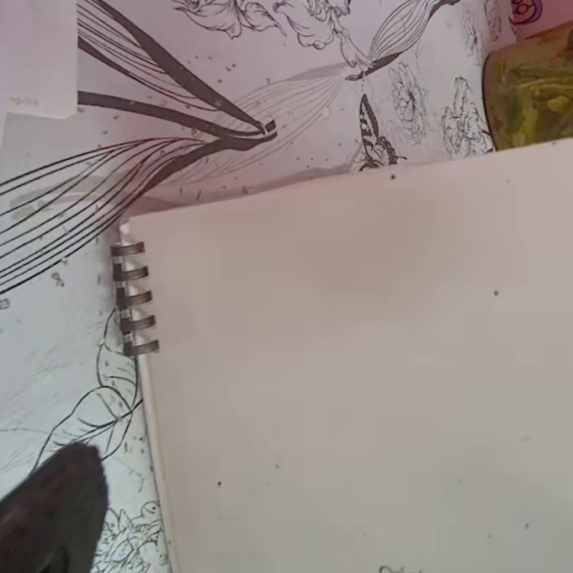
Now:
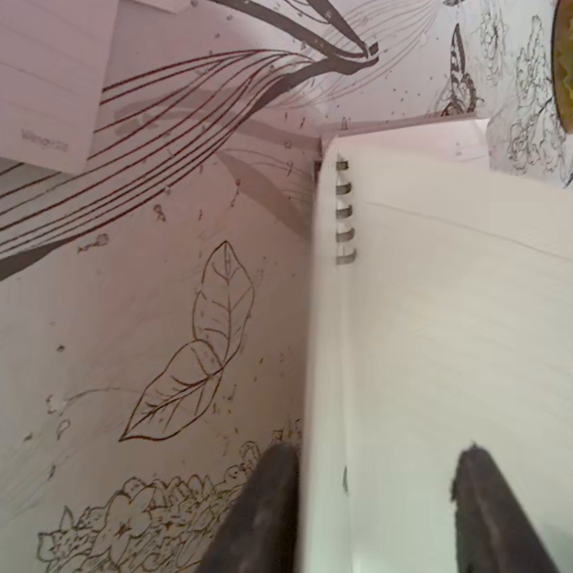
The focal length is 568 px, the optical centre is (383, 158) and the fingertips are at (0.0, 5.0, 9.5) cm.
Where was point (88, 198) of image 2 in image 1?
out of view
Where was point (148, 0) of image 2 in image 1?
[35, 112]
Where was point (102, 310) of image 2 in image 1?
[6, 362]
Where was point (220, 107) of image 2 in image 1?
[112, 189]
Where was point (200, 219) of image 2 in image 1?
[99, 282]
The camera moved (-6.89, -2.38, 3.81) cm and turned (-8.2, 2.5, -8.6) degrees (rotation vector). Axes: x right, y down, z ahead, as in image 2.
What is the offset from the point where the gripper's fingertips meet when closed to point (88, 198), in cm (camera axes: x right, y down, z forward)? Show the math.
Same point in image 1: out of view, so can't triangulate
Estimated depth ~ 16.3 cm
Right of the camera = (x - centre x) * depth / focal length = (88 - 383) * 16.3 / 568 = -8.5 cm
Down from the camera = (y - centre y) * depth / focal length = (198 - 158) * 16.3 / 568 = 1.1 cm
Offset = (right, down, depth) - fingertips = (-8.5, 1.1, 16.3) - (0.0, 5.0, 9.5) = (-8.5, -3.9, 6.8) cm
If I closed now, would that point be between the fingertips? no
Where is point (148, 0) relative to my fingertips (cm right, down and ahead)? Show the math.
Same point in image 1: (35, 112)
Lens distortion: small
With the camera's turn undone = (35, 112) rotated by (8.2, -2.5, 8.6) degrees = (7, -31)
Disparity in x = 7 - 148 = -141 px
Pixels from centre = 7 - 383 = -376 px
Depth = (focal length * move right - pixels from centre * move ahead) / disparity = (568 * (-6.89) - (-376) * 3.81) / (-141) = (-3913.52 - (-1432.56)) / (-141) = -2480.96 / (-141) = 17.6 cm
Right of the camera ~ -7.3 cm
Down from the camera ~ -4.6 cm
Offset = (right, down, depth) - fingertips = (-7.3, -4.6, 17.6) - (0.0, 5.0, 9.5) = (-7.3, -9.6, 8.1) cm
If I closed now, would that point be between the fingertips? no
